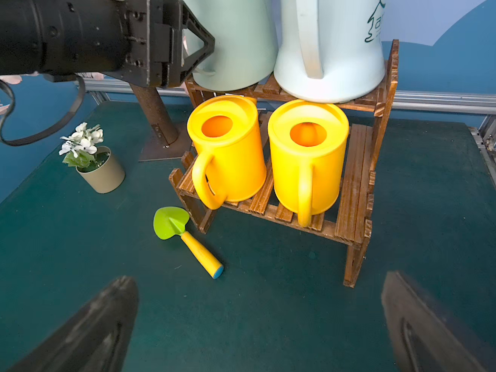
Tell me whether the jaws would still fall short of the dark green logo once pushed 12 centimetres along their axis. yes
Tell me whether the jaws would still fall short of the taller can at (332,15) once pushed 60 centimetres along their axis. no
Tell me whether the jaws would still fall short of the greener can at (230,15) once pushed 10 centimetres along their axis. yes
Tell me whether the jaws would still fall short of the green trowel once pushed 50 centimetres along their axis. no
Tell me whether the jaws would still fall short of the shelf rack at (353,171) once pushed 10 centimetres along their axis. yes
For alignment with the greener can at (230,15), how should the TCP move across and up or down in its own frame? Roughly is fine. left by 2 centimetres, then up by 9 centimetres
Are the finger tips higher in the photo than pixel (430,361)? yes
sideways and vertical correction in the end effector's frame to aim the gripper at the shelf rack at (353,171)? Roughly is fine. right by 16 centimetres, then down by 11 centimetres
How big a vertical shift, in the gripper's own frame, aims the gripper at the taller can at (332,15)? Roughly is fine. up by 9 centimetres
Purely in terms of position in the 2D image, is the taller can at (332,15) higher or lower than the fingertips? higher
